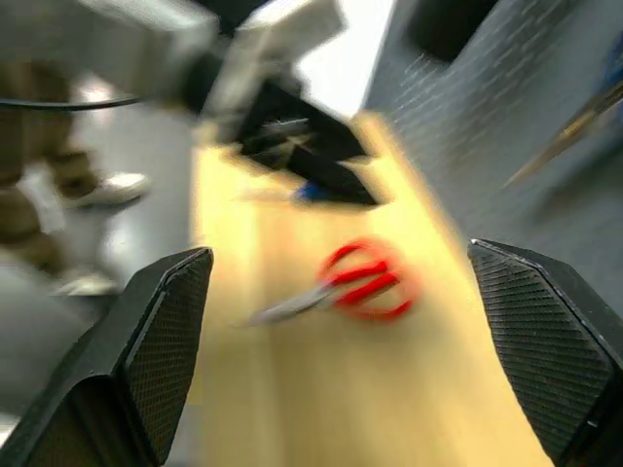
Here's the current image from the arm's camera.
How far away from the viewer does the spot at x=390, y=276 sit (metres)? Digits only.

0.347

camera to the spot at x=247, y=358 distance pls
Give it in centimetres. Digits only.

27.7

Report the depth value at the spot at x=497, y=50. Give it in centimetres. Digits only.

36.6

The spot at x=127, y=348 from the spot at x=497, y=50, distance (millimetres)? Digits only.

421

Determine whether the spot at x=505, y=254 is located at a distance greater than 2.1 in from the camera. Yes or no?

Yes

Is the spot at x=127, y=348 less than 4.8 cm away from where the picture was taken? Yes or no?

No

